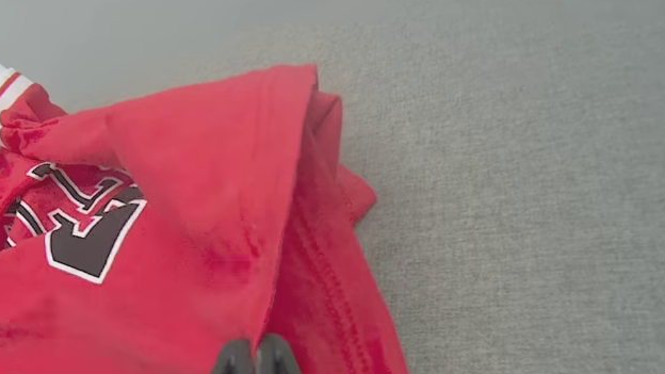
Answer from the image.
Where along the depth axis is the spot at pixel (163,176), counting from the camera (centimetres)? I'd say 15.1 centimetres.
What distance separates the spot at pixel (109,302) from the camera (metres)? The camera is 0.180 metres from the spot at pixel (109,302).
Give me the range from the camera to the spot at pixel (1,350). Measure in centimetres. It's 19.5 centimetres away.
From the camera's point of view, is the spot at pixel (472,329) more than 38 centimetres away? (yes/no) No.
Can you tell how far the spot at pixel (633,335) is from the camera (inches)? I'd estimate 5.8 inches.
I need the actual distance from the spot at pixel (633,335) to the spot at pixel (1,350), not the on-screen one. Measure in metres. Close to 0.223 metres.
